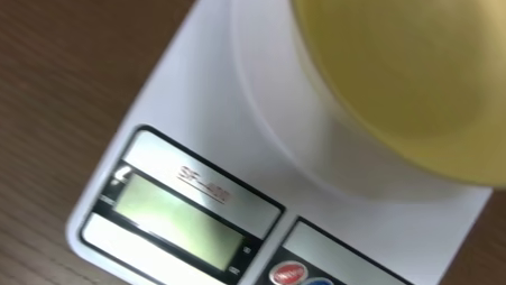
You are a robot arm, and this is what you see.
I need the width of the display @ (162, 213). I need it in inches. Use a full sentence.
Width-wise, the display @ (162, 213) comes in at 0.7 inches.
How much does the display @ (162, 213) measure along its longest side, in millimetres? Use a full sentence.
A ruler laid along the display @ (162, 213) would read about 52 millimetres.
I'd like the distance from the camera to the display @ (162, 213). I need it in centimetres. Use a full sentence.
In this image, the depth of the display @ (162, 213) is roughly 14.7 centimetres.
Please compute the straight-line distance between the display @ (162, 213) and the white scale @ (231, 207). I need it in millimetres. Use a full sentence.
In the real scene, the display @ (162, 213) and the white scale @ (231, 207) are separated by 28 millimetres, point to point.
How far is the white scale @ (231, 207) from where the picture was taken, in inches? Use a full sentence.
In camera coordinates, the white scale @ (231, 207) has a depth of 5.9 inches.
